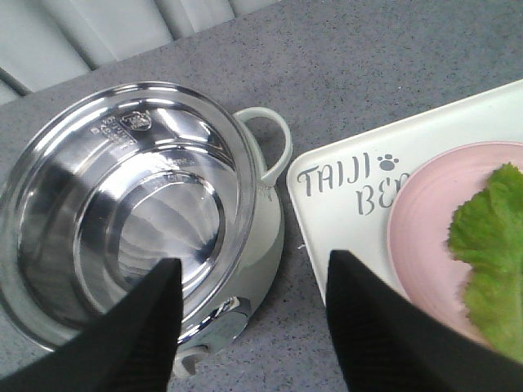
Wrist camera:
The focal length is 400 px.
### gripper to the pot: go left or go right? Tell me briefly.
Left, judging by the image.

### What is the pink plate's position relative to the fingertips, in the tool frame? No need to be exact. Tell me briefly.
Approximately 171 mm right, 155 mm down and 212 mm forward.

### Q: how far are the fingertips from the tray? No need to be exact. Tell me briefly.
329 mm in a straight line.

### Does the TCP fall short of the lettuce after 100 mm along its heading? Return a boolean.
True

